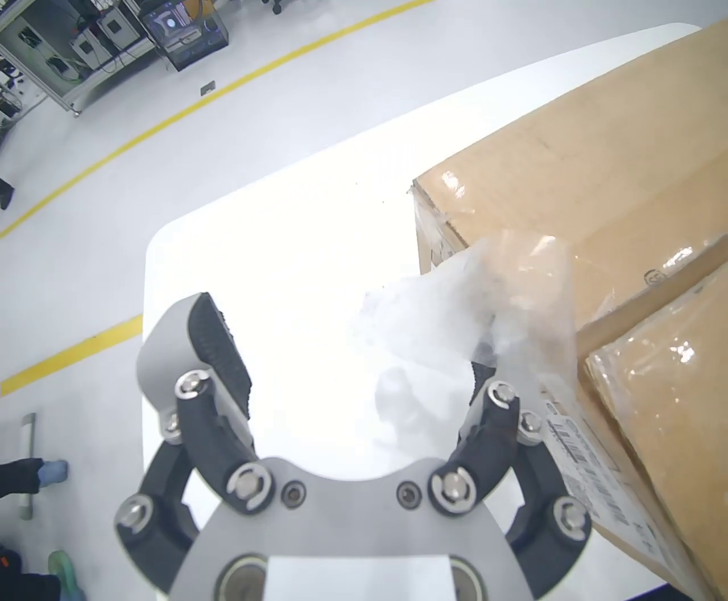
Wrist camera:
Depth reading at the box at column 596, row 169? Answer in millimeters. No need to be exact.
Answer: 135 mm
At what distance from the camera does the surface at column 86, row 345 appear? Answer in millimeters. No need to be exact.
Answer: 1272 mm
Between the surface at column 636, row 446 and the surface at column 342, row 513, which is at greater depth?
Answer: the surface at column 636, row 446
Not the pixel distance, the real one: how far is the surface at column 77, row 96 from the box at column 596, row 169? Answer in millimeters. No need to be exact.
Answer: 3719 mm
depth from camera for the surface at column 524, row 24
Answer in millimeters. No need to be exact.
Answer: 1284 mm
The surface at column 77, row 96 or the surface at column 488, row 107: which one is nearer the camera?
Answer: the surface at column 488, row 107
